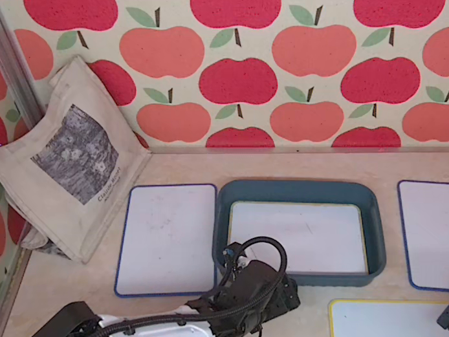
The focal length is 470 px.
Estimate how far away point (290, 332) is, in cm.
92.2
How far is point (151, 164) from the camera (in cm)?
120.8
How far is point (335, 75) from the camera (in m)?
1.108
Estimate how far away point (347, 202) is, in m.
1.110
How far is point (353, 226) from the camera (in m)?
1.067
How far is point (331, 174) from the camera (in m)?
1.179
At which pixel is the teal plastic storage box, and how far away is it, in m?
(316, 191), 1.068 m
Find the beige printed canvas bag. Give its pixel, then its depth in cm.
(65, 180), 104.1 cm
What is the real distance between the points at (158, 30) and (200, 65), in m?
0.120
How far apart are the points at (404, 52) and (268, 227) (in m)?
0.497
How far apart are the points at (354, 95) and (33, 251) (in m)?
0.818
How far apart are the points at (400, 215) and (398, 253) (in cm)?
10.5
